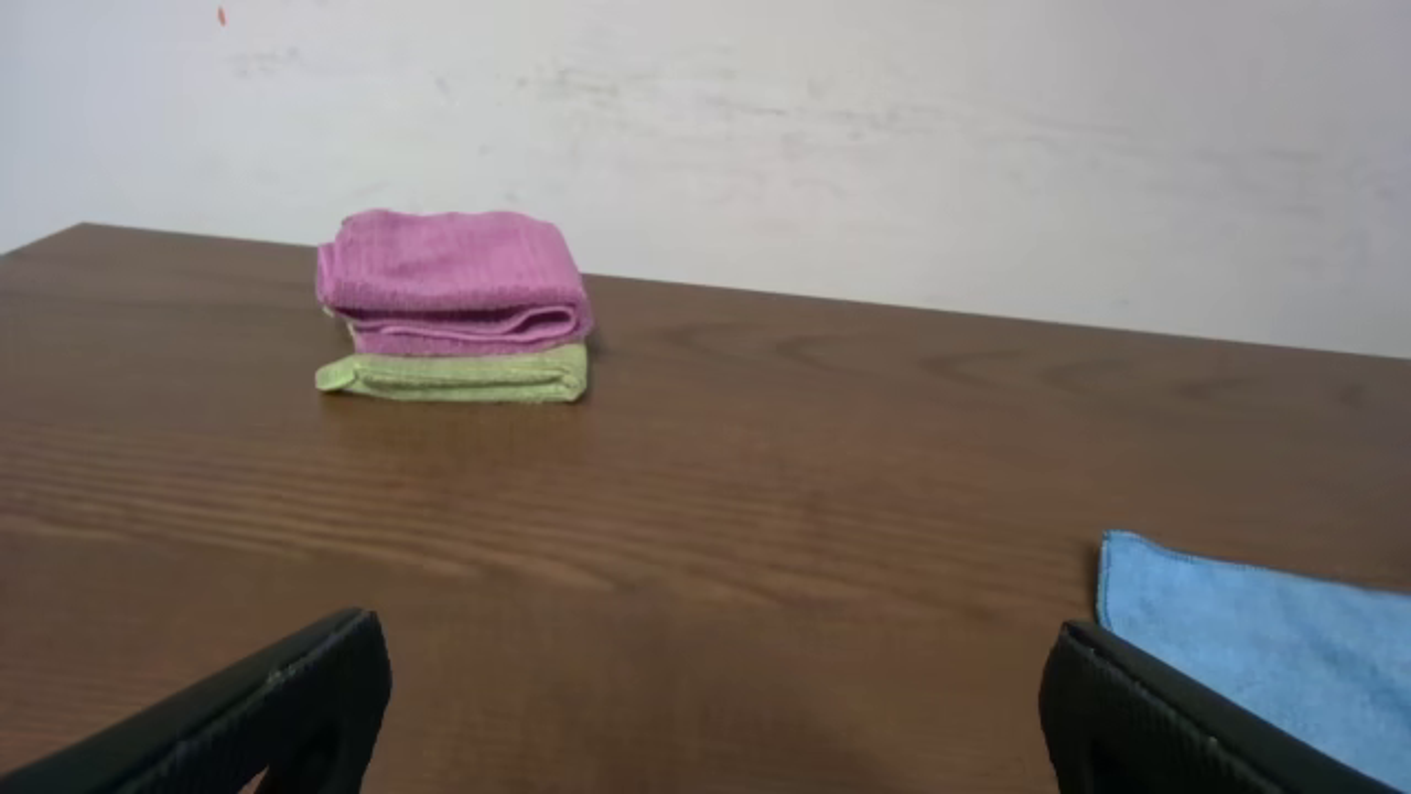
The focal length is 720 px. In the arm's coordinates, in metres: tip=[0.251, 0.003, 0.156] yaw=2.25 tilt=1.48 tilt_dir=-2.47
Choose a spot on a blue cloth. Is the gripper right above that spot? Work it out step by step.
Blue cloth: pixel (1290, 640)
Going straight down, the gripper lands: below the image
Gap right in the image ≈ 0.291 m
Gap up in the image ≈ 0.163 m
Image right, in the arm's axes = (cos(yaw), sin(yaw)) = (cos(2.25), sin(2.25)) = (-0.628, 0.778)
Image up, in the arm's axes = (-sin(yaw), cos(yaw)) = (-0.778, -0.628)
Move = gap right × image right + gap up × image up = 0.291 × (-0.628, 0.778) + 0.163 × (-0.778, -0.628) = (-0.310, 0.124) m
Goal = tip + move = (0.251, 0.003) + (-0.310, 0.124) = (-0.059, 0.127) m
Length of the move = √((-0.310)² + 0.124²) = 0.334 m
Lined up (within 0.02 m)? 0.334 ≥ 0.02, so no
